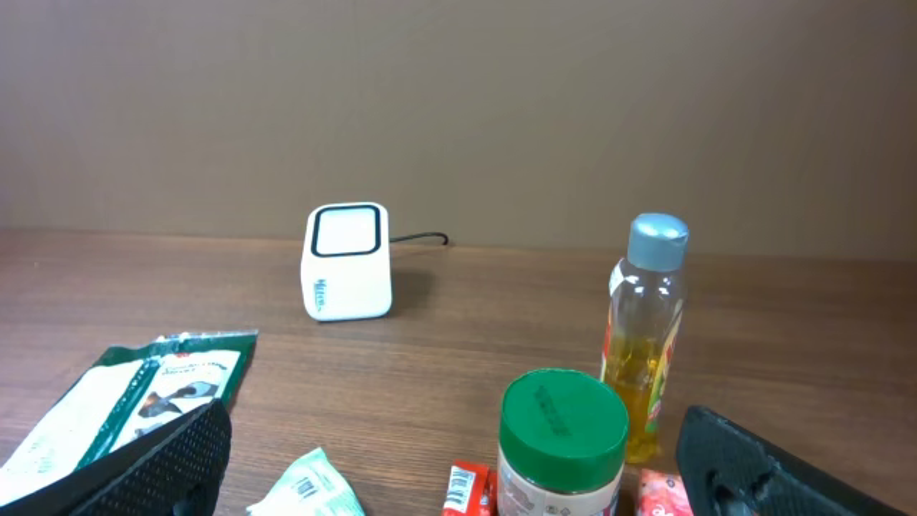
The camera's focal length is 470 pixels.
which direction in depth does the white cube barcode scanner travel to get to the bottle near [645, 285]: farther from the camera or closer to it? Closer
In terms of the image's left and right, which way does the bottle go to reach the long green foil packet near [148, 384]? Left
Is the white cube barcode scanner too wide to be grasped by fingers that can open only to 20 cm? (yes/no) No
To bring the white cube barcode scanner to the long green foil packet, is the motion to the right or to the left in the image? Left
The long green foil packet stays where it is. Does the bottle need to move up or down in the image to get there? Down
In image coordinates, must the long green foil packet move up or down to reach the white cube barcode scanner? Up
